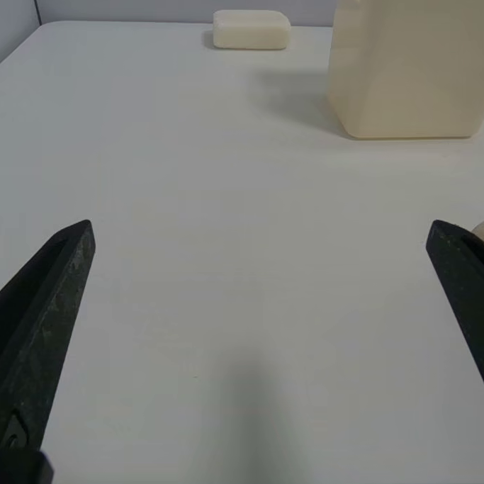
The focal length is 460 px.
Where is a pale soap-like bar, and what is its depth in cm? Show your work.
Location: (251, 30)
Edge pixels: (212, 29), (290, 30)
Apparent size = sqrt((290 - 212)**2 + (30 - 29)**2) = 78 px
True size ~ 8.6 cm
Distance = focal length * true size / apparent size = 460 * 8.6 / 78 = 50.7 cm
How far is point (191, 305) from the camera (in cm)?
24.3
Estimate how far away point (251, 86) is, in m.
0.44
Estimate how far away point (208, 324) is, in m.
0.23
